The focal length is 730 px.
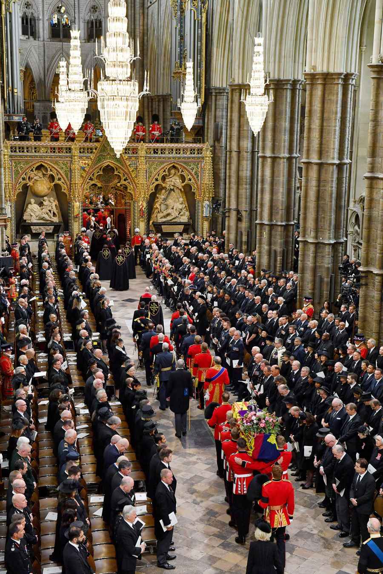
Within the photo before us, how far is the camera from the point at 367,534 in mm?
9211

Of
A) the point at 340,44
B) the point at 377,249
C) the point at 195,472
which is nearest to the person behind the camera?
the point at 195,472

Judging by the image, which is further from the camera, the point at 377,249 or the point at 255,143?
the point at 255,143

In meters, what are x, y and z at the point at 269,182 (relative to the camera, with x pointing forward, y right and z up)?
(24.11, 2.57, 3.47)

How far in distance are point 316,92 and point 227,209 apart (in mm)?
10283

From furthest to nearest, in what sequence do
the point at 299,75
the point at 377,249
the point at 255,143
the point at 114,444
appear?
the point at 255,143 > the point at 299,75 > the point at 377,249 > the point at 114,444

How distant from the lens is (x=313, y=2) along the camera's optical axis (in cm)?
1892

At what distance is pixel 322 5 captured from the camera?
18766 mm

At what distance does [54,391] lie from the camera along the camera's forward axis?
11414 mm

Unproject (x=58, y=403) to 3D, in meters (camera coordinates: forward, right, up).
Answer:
(11.22, -2.05, -1.80)

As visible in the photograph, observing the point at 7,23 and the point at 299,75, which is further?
the point at 7,23

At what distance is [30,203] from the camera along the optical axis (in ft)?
97.6

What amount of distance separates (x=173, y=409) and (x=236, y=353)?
92.9 inches

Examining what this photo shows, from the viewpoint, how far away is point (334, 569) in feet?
29.4

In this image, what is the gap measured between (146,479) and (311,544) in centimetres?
253

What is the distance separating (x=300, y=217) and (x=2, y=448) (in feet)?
36.8

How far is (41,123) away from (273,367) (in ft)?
119

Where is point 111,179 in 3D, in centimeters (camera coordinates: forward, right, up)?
(3027, -333, 448)

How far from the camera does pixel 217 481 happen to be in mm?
11312

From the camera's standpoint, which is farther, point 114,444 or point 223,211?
point 223,211

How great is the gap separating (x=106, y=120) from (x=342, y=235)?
7.82m

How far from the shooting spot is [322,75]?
748 inches

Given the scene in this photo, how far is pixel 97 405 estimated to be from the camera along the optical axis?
11188mm
